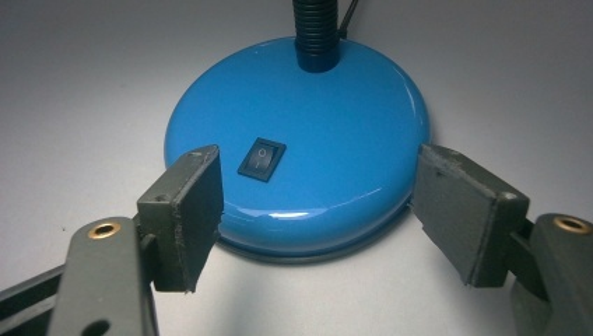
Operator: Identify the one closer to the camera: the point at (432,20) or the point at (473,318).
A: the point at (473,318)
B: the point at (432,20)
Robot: A
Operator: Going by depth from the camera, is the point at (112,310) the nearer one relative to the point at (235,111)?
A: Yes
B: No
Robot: A
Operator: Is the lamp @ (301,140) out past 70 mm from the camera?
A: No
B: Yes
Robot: B
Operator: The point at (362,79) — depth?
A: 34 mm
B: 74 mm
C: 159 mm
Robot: C
